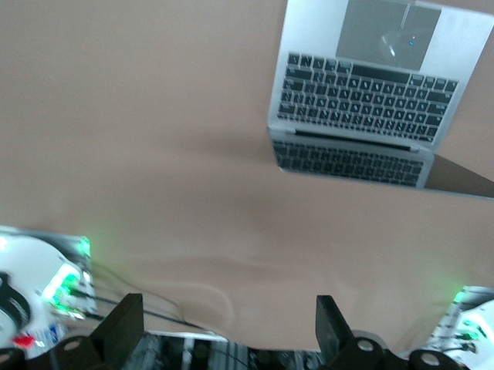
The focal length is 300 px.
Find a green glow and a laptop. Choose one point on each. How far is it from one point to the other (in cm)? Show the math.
Green glow: at (85, 246), depth ≈ 60.0 cm
Laptop: at (373, 72), depth ≈ 45.8 cm
Offset across the image ≈ 60.0 cm
Depth offset = 60.0 − 45.8 = 14.2 cm
Total distance = √(offset across the image² + depth offset²) = √(60.0² + 14.2²) = 61.7 cm
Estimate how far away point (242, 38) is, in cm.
43.9
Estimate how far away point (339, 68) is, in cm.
45.4
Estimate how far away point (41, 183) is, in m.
0.54
